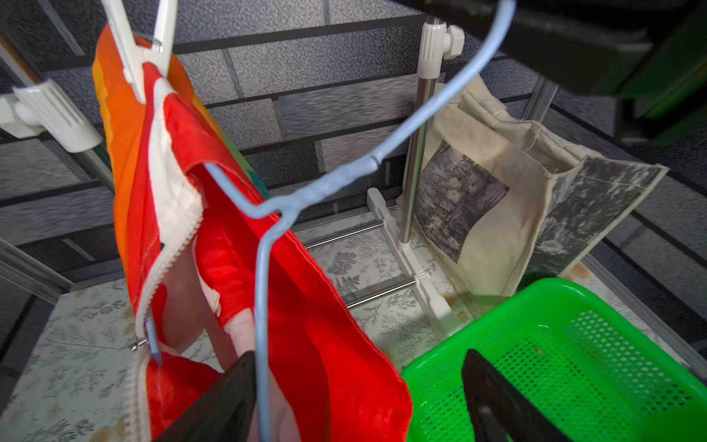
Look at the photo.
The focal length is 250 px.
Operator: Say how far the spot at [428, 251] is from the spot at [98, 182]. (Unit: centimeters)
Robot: 66.3 centimeters
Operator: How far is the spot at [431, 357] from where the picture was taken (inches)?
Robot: 13.6 inches
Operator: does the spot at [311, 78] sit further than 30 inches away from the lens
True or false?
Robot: False
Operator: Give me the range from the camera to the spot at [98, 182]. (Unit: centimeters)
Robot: 45.2 centimeters
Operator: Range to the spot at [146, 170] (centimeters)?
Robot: 11.5 centimeters
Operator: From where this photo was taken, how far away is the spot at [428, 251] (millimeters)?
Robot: 580 millimeters
